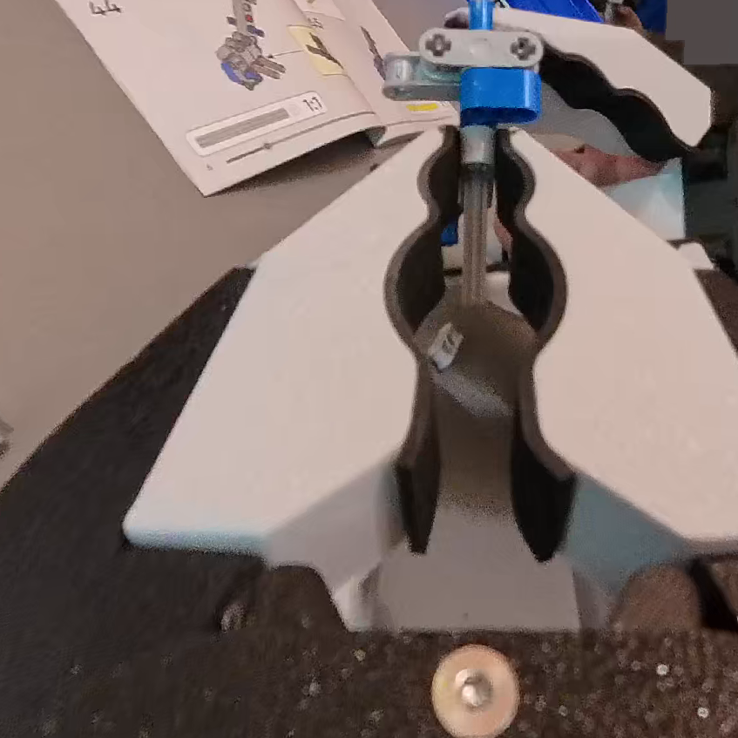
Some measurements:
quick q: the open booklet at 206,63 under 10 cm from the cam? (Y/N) N.
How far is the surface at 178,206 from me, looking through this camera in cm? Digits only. 21.9
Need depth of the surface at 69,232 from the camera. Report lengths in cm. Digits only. 18.8
